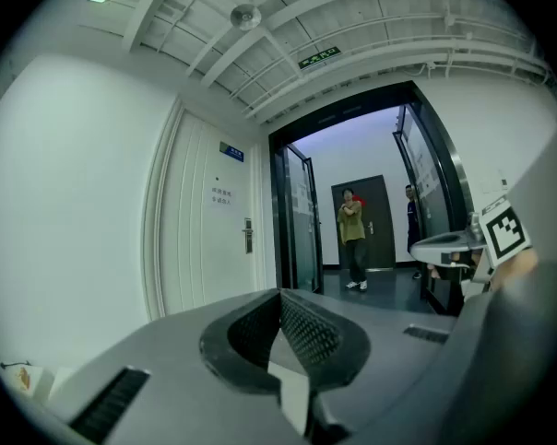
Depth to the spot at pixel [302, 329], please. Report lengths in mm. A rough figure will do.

Around 75 millimetres

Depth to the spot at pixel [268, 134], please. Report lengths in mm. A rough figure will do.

Around 1789 millimetres

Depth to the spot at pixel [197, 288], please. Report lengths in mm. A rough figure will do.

Around 859 millimetres

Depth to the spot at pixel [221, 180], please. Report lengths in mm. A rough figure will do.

Around 1144 millimetres

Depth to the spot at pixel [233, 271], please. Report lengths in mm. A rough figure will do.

Around 1131 millimetres

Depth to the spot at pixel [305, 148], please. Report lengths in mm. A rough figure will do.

Around 4100 millimetres

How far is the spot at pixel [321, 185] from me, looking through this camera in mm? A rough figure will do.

Around 3806 millimetres

